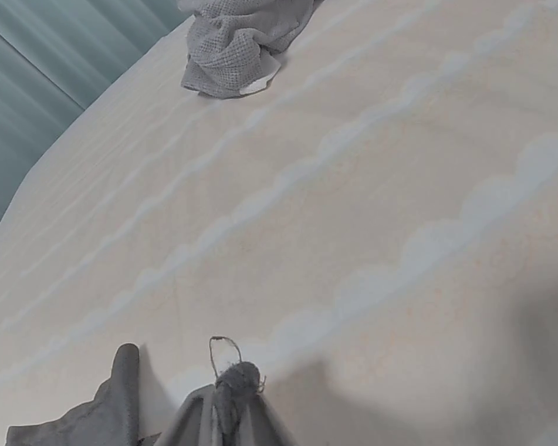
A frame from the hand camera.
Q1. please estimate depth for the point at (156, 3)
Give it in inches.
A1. 43.0 in

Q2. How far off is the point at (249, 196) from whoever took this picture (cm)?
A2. 17.4 cm

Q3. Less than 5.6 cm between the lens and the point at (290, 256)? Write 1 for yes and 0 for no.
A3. 0

